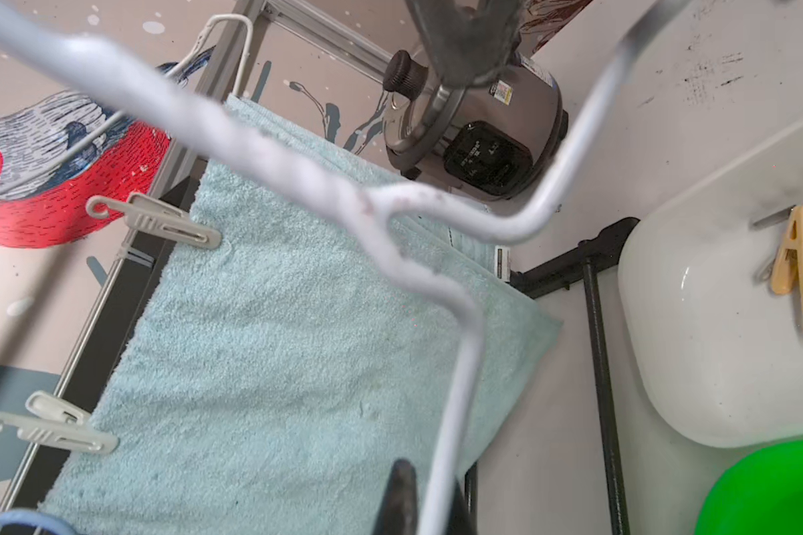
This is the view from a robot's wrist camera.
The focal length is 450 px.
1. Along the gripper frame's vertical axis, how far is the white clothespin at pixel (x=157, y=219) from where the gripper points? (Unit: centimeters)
3.8 centimeters down
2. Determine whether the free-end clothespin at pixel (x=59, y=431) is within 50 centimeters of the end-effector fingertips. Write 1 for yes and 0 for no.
1
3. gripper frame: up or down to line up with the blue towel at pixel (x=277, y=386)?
Down
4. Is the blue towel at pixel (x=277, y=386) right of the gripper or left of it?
Left
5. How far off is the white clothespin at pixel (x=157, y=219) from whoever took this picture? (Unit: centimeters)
28.0 centimeters
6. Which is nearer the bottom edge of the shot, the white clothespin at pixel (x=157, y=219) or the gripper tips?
The gripper tips
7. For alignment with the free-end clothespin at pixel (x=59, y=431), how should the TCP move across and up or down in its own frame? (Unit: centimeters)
22.5 centimeters to the left, then 14.9 centimeters down
